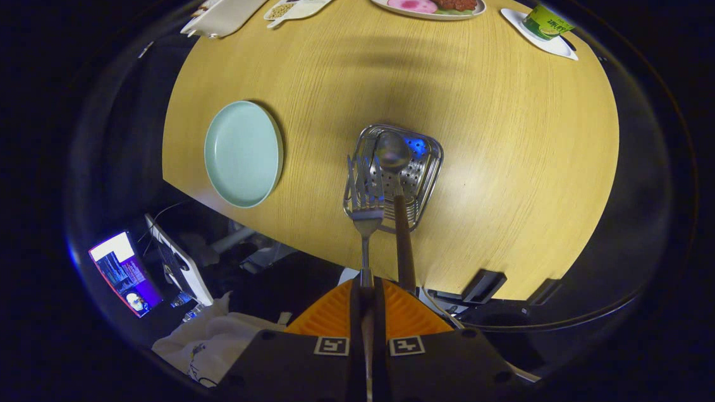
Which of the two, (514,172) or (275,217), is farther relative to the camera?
(275,217)

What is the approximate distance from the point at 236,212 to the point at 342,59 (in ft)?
1.28

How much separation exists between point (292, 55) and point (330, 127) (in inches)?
7.07

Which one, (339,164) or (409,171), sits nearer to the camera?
(409,171)

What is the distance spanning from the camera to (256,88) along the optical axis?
288 mm

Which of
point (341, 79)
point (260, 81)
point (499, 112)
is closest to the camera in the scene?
point (499, 112)

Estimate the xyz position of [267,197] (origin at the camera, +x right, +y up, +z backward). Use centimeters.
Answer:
(-16.2, 0.7, -35.0)

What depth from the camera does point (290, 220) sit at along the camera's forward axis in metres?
0.35

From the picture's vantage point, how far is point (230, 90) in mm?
303

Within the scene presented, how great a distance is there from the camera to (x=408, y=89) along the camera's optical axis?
0.23m

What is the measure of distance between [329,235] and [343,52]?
1.114ft

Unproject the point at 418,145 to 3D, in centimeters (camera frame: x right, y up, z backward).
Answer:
(7.6, 8.1, -24.7)

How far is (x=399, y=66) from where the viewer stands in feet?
0.73

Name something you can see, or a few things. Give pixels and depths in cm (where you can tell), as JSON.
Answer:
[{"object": "white lidded tray", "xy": [229, 9]}, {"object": "wire cutlery holder", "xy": [425, 174]}, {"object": "light green plate", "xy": [243, 153], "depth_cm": 33.4}, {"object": "white saucer", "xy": [556, 47]}, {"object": "spoon", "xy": [396, 168]}, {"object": "fork", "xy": [365, 215], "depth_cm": 15.8}]

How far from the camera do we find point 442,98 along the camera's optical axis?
22.6cm

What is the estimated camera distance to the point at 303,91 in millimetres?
271

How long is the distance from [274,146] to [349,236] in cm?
20.8

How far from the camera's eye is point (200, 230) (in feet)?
3.58
